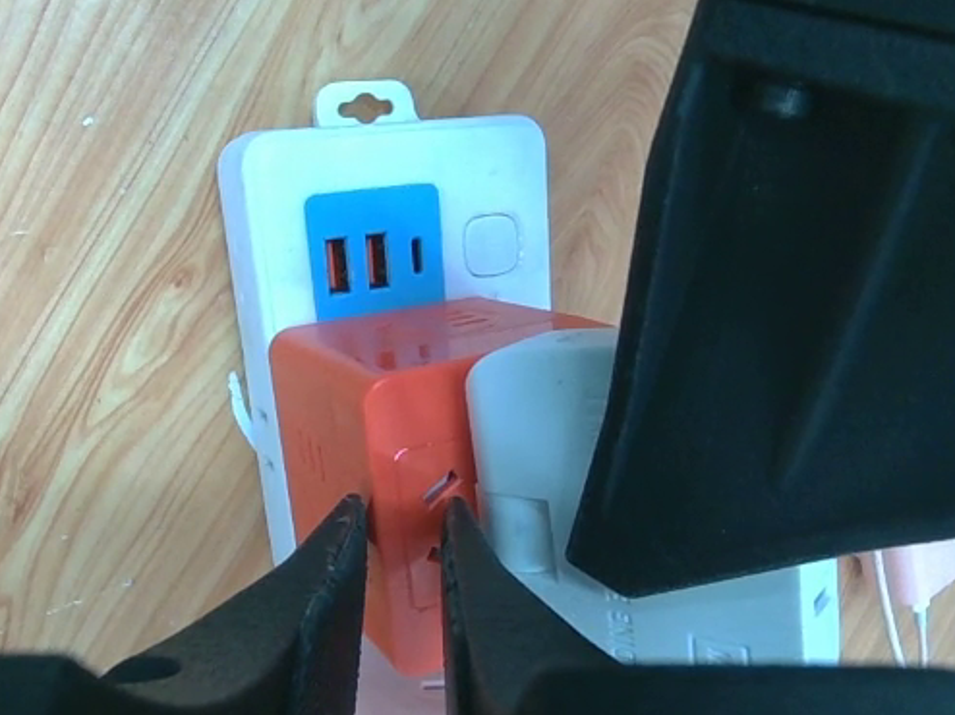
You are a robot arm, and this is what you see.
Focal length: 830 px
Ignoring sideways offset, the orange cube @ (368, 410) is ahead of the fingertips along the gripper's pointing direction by 0.009 metres.
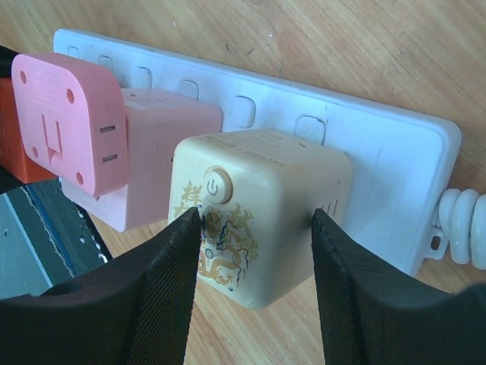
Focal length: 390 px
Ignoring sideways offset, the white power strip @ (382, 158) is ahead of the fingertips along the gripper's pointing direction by 0.027 metres.
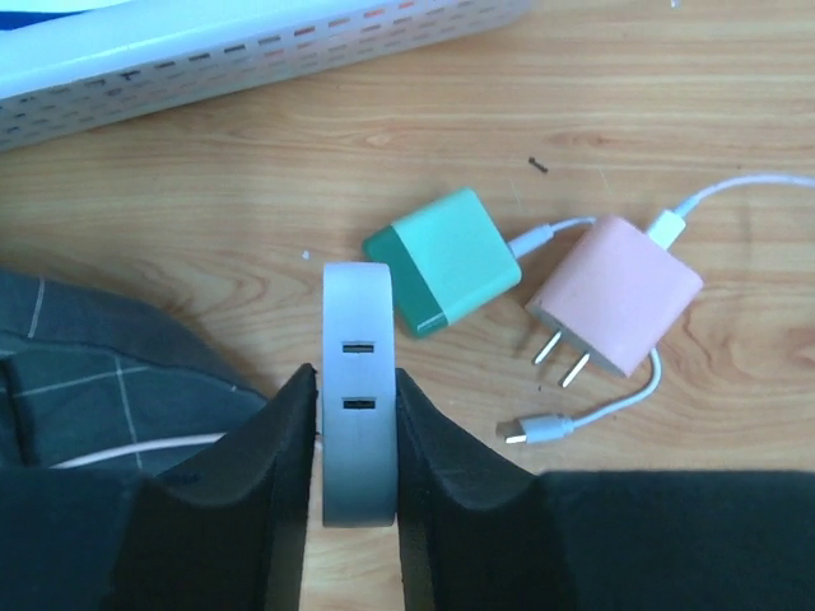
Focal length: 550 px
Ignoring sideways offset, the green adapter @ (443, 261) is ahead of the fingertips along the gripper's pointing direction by 0.055 metres.
